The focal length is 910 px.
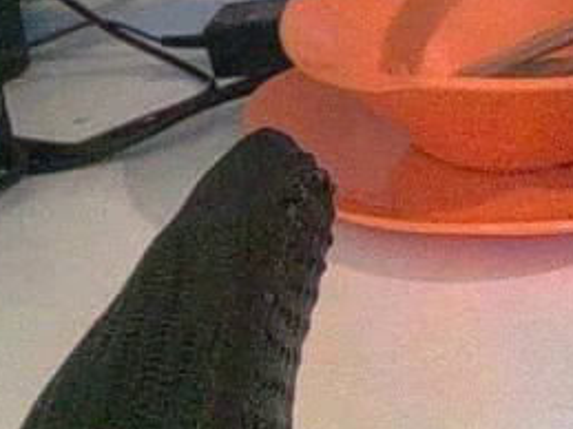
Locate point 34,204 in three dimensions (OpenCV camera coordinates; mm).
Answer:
(-110, -5, 416)

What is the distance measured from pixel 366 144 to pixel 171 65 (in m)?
0.201

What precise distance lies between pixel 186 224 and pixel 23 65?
53.9cm

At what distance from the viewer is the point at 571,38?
0.371 meters

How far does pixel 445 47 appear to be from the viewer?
417mm

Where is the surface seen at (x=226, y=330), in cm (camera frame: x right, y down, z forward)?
(-0.4, 0.9, 7.1)

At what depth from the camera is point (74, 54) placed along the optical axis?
0.602m

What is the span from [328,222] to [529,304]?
190mm

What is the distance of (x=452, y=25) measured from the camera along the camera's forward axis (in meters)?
0.421

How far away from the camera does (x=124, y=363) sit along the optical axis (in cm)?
6.9

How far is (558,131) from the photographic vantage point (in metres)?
0.315

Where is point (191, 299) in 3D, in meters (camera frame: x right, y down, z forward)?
(-0.007, 0.007, 0.074)

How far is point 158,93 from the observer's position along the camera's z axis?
51.4 centimetres

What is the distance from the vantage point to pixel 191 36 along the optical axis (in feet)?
1.825

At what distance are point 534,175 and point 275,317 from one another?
283 mm

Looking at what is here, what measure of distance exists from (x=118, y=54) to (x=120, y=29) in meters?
0.020

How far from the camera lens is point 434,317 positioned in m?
0.285

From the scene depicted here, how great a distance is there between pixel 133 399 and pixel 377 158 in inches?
12.56
